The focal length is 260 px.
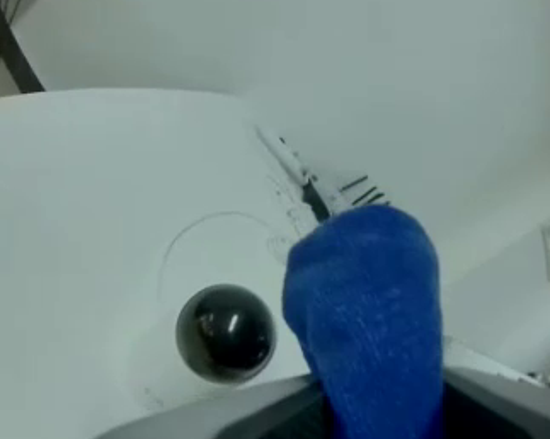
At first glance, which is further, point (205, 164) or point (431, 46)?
point (431, 46)

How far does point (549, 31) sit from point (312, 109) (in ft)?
3.629

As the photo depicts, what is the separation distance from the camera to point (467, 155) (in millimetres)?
873

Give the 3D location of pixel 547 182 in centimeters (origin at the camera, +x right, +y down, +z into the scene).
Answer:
(131.3, -23.4, 79.5)

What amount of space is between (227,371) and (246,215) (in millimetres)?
347

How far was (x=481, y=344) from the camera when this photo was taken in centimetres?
109.6

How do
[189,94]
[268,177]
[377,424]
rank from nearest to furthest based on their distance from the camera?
[377,424]
[189,94]
[268,177]

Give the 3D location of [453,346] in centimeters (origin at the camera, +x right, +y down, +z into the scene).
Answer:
(11.4, 8.7, 12.9)

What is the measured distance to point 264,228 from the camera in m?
0.494

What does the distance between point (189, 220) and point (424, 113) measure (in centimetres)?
93.1

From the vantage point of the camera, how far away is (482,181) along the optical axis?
2.961 ft

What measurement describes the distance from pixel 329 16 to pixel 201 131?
2.148ft

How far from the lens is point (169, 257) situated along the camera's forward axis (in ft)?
0.928

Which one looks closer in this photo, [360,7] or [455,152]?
[360,7]

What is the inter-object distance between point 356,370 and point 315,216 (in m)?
0.734

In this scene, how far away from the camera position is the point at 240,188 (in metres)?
0.519

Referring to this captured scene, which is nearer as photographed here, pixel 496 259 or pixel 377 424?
pixel 377 424

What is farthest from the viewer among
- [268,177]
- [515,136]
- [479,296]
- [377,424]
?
[479,296]

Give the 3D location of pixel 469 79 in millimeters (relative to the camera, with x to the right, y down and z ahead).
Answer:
(698, -590, 746)

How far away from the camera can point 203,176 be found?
17.19 inches

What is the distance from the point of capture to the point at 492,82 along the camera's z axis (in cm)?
72.1

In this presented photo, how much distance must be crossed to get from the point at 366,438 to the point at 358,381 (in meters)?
0.023

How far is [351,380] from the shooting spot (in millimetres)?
74
